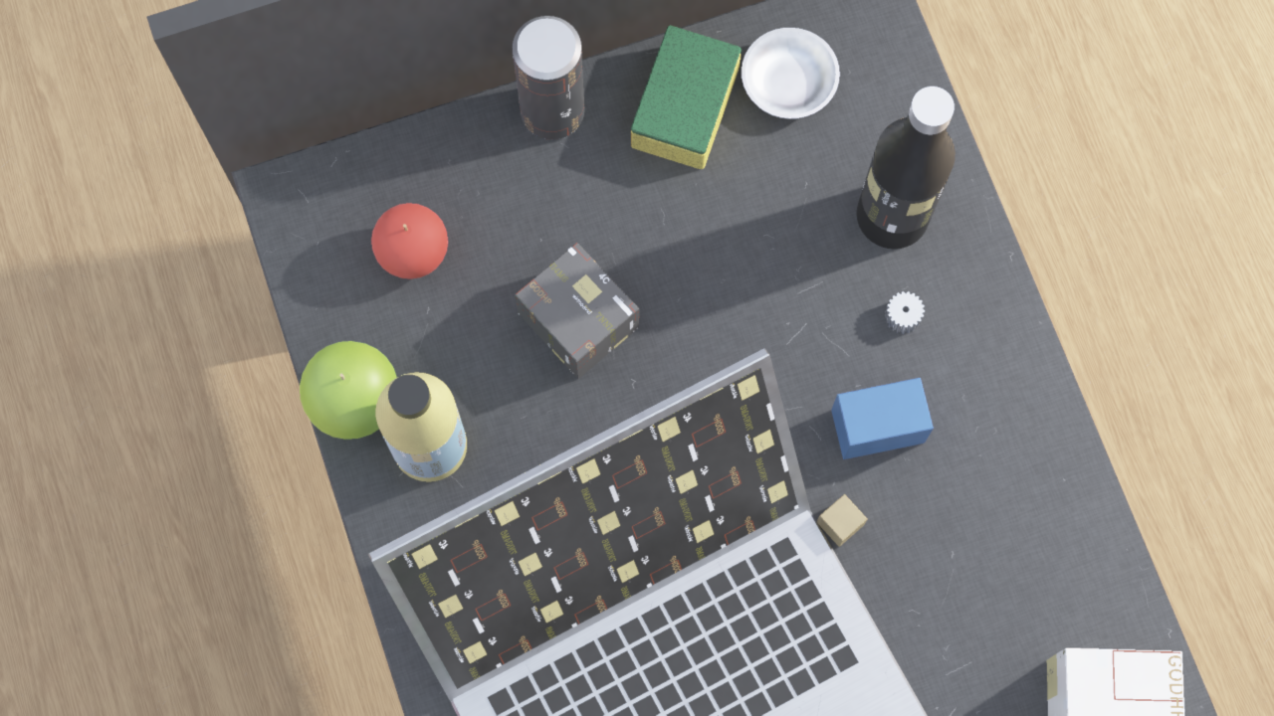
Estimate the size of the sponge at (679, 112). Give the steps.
Real size ≈ 10.5 cm
Edges: (664, 157), (706, 37)
Size in pixels = √((706 - 664)² + (157 - 37)²) = 127 px
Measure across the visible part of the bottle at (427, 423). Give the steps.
Real size ≈ 5.6 cm
Edges: (386, 441), (457, 412)
Size in pixels = √((457 - 386)² + (441 - 412)²) = 77 px
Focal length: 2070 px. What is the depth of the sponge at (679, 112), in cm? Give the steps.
Distance = focal length · real size / size in pixels = 2070 · 10.5 / 127 = 171.1 cm
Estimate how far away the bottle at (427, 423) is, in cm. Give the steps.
Distance = focal length · real size / size in pixels = 2070 · 5.6 / 77 = 150.5 cm
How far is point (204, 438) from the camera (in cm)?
226.7
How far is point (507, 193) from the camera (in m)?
1.695
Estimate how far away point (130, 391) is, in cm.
228.1
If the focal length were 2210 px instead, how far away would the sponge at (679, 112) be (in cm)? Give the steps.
Distance = focal length · real size / size in pixels = 2210 · 10.5 / 127 = 182.7 cm
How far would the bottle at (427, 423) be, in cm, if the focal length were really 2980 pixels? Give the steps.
Distance = focal length · real size / size in pixels = 2980 · 5.6 / 77 = 216.7 cm
